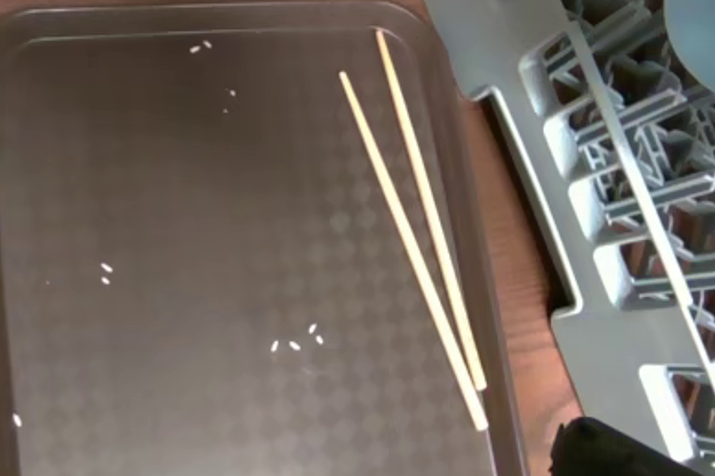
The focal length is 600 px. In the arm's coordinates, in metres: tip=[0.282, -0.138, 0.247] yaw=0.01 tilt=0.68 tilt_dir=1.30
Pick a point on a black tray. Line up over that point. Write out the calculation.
Black tray: pixel (207, 452)
Where the gripper would land: (173, 383)
Error right in the picture ≈ 0.021 m
Error up in the picture ≈ -0.037 m
Picture right, in the arm's axes = (cos(yaw), sin(yaw)) = (cos(0.01), sin(0.01)) = (1.000, 0.010)
Picture up, in the arm's axes = (-sin(yaw), cos(yaw)) = (-0.010, 1.000)
Move = error right · picture right + error up · picture up = 0.021 · (1.000, 0.010) + (-0.037) · (-0.010, 1.000) = (0.021, -0.037) m
Goal = tip + move = (0.282, -0.138) + (0.021, -0.037) = (0.303, -0.175) m
Distance to move = √(0.021² + (-0.037)²) = 0.043 m
Lined up to begin with (within 0.02 m)? 0.043 ≥ 0.02, so no
